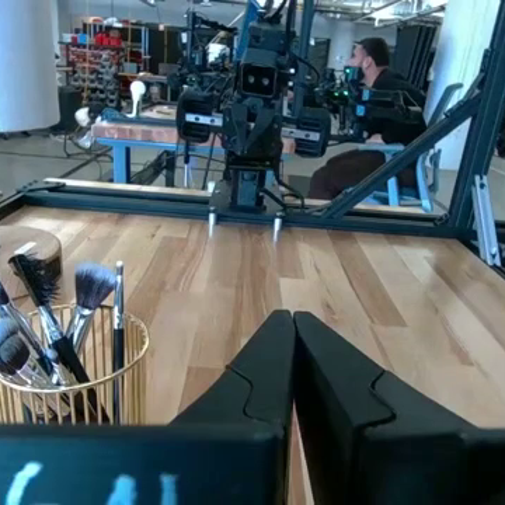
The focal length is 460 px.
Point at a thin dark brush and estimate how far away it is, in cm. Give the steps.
Position in the image: (96, 279)
Endpoints: (95, 263), (95, 309)
Span in pixels = 309 - 263 = 46 px
Real span: about 2.6 cm
Depth = focal length * real span / span in pixels = 460 * 2.6 / 46 = 26.0 cm
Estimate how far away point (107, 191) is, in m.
0.807
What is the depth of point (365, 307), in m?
0.506
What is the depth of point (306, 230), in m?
0.721
